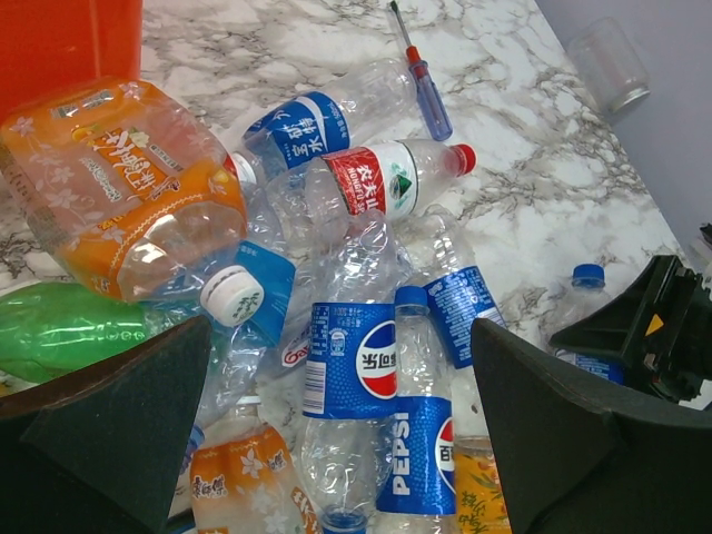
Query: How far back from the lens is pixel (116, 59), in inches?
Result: Pixel (116, 59) sits about 12.0 inches away.
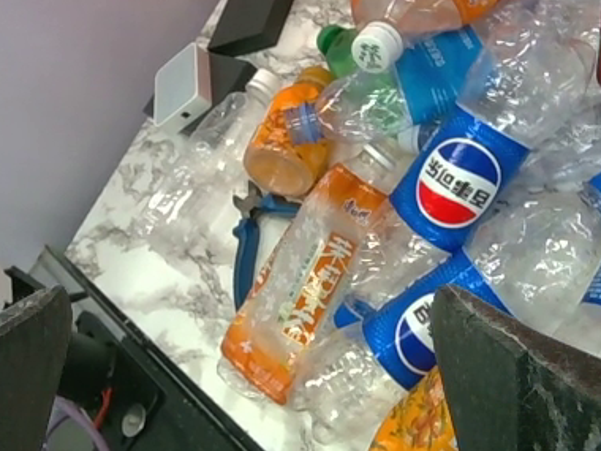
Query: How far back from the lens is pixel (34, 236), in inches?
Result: Pixel (34, 236) sits about 32.3 inches away.
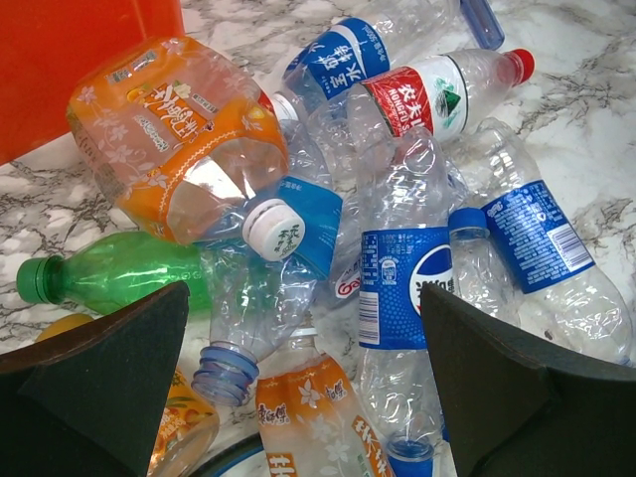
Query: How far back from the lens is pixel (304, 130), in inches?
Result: Pixel (304, 130) sits about 11.4 inches away.
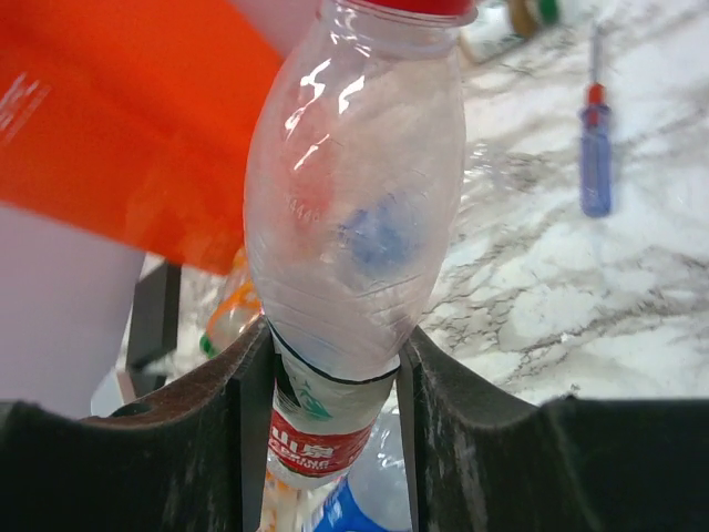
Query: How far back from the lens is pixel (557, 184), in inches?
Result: Pixel (557, 184) sits about 14.8 inches away.
